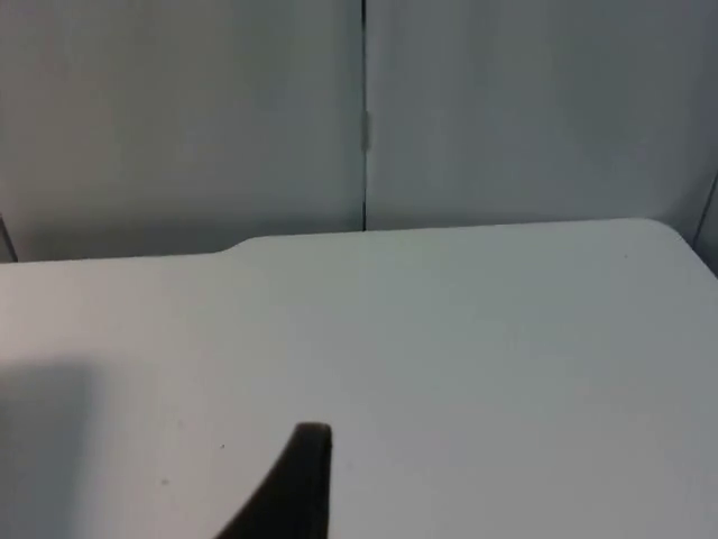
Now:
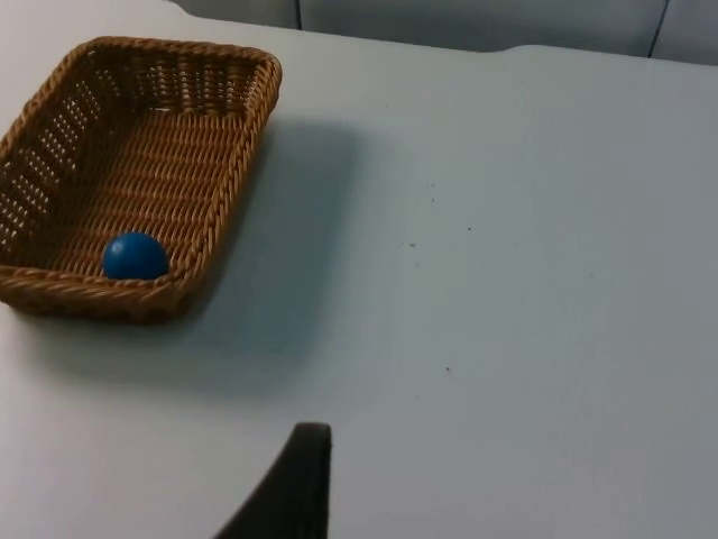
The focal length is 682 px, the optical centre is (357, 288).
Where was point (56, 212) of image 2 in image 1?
out of view
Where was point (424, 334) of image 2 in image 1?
out of view
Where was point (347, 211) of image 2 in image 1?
[85, 460]
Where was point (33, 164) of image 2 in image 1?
out of view
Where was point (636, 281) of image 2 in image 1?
[390, 464]
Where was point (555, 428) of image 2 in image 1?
out of view
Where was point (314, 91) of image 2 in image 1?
[35, 324]
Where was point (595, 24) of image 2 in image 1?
[310, 209]
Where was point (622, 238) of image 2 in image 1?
[370, 420]
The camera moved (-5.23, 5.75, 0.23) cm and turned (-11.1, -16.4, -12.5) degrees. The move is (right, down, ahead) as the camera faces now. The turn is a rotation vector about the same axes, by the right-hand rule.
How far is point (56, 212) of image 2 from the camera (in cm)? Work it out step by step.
Same point in image 1: out of view, so can't triangulate
Depth ≈ 56.9 cm
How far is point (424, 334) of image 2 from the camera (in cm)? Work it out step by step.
Same point in image 1: out of view, so can't triangulate
Depth ≈ 48.1 cm
